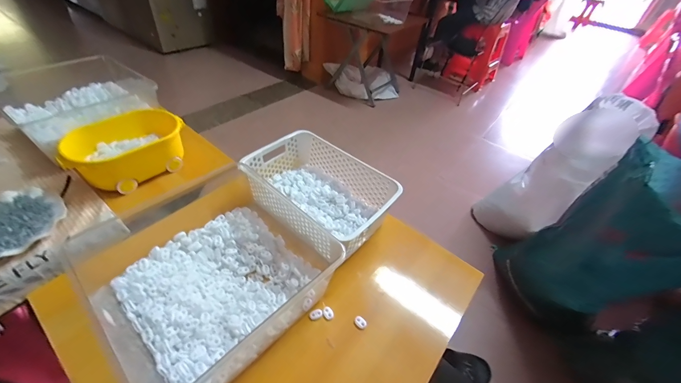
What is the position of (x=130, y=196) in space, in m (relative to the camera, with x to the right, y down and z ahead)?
(-0.483, 0.011, 0.674)

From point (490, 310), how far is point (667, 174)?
0.651m

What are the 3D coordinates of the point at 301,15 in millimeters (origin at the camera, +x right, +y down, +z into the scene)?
(-271, -1208, 2010)

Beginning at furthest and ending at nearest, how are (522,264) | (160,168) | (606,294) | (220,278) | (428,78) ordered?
(428,78) > (522,264) > (606,294) > (160,168) > (220,278)

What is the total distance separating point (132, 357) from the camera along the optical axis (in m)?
0.414

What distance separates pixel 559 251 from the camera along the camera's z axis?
3.174ft

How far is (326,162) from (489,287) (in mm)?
867

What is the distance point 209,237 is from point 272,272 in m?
0.138

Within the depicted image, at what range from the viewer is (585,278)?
873 mm

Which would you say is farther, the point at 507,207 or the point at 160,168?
the point at 507,207

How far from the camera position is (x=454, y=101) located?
2269 millimetres

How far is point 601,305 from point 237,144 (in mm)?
1945

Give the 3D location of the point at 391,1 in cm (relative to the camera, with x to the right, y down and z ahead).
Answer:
(34.0, -128.2, 196.9)

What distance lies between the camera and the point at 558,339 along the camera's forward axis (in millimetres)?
948

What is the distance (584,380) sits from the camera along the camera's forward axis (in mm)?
857

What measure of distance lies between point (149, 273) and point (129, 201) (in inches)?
10.47

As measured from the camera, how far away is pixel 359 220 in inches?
25.26

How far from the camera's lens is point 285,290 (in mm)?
510

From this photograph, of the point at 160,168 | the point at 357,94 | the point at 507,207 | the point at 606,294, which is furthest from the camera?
the point at 357,94

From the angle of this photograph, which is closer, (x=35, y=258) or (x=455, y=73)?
(x=35, y=258)

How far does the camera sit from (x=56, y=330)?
17.99 inches

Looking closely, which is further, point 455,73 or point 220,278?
point 455,73

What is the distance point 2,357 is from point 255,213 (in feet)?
2.040
